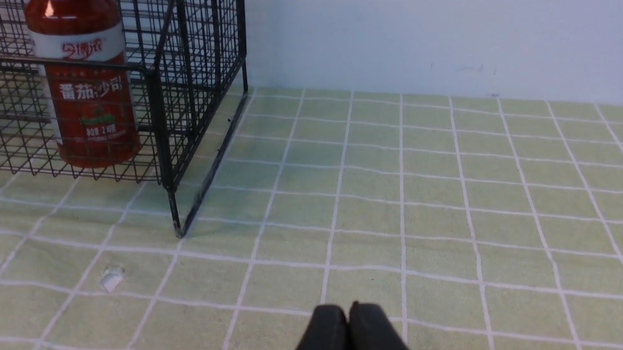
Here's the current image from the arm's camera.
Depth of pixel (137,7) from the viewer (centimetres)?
Roughly 54.0 cm from the viewpoint.
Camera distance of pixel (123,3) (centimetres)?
I'd say 56.3 cm.
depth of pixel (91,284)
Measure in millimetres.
The camera is 353 mm from pixel (91,284).
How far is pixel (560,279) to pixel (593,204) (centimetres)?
About 10.3 cm, straight-line.
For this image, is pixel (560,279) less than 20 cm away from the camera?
No
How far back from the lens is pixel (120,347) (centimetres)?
It's 31.4 cm away.
